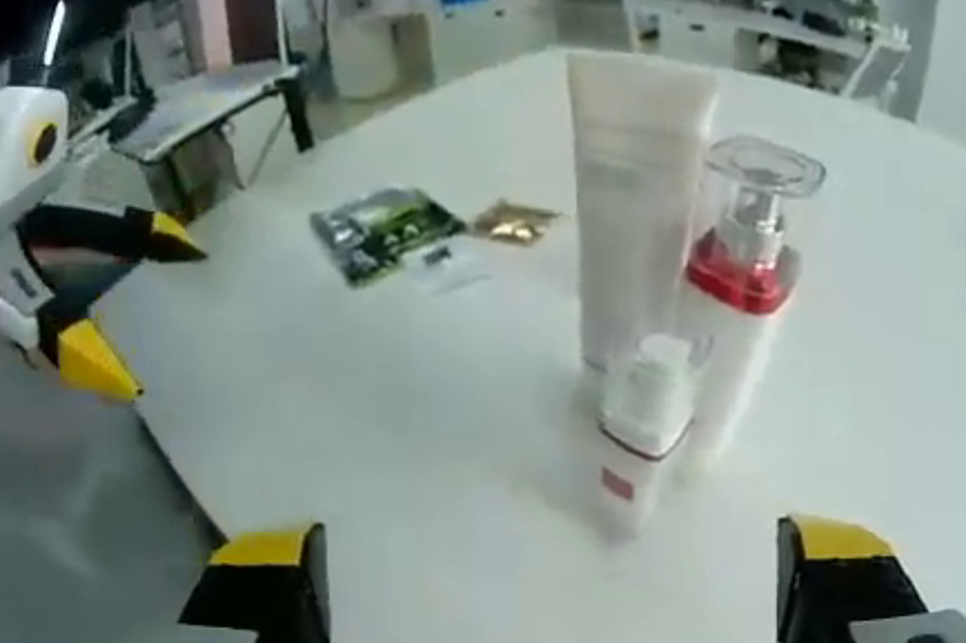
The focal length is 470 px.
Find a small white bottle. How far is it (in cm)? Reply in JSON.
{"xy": [651, 390], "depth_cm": 14.4}
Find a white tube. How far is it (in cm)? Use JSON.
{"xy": [639, 112], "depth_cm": 15.7}
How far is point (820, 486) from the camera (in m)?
0.220
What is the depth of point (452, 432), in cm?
26.2
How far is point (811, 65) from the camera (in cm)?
259.9
